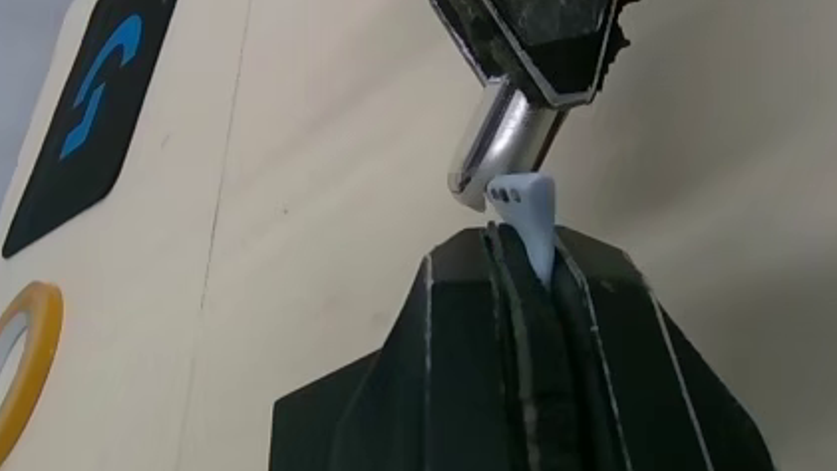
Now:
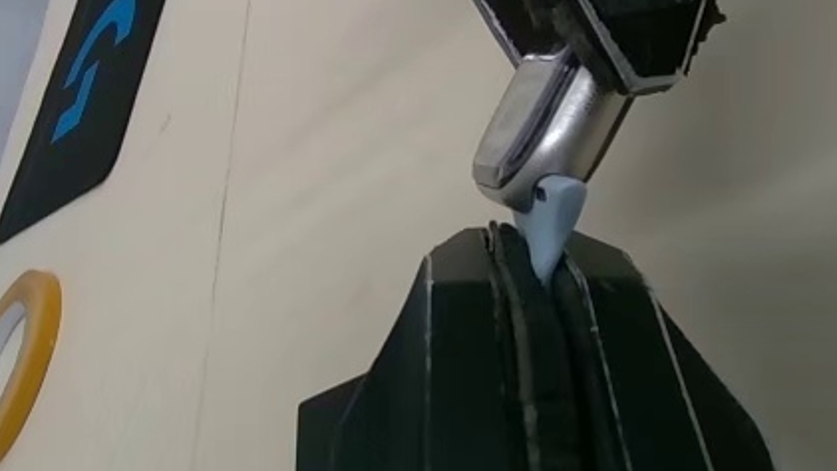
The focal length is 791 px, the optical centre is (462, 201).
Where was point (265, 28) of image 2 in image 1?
[260, 51]
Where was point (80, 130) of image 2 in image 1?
[86, 147]
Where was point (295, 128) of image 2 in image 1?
[283, 144]
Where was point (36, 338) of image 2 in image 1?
[37, 348]
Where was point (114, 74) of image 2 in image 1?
[119, 94]
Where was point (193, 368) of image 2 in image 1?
[183, 372]
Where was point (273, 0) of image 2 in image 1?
[268, 24]
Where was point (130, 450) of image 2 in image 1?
[121, 451]
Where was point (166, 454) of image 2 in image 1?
[154, 454]
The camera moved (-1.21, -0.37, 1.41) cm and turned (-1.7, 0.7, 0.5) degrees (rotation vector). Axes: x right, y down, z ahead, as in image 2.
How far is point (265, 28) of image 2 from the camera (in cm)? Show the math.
Match in image 1: (260, 51)
Lens distortion: small
With the camera's turn undone = (260, 51) rotated by (1.7, -0.7, -0.5) degrees = (247, 28)
Disparity in x = 247 - 265 = -18 px
Pixels from centre = 247 - 462 = -215 px
Depth = (focal length * move right - pixels from centre * move ahead) / disparity = (791 * (-1.21) - (-215) * 1.41) / (-18) = (-957.11 - (-303.15)) / (-18) = -653.96 / (-18) = 36.3 cm
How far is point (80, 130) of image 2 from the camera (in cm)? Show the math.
Match in image 1: (86, 147)
Lens distortion: small
With the camera's turn undone = (86, 147) rotated by (1.7, -0.7, -0.5) degrees = (73, 126)
Disparity in x = 73 - 80 = -7 px, too small to triangulate
Depth ~ 49.5 cm
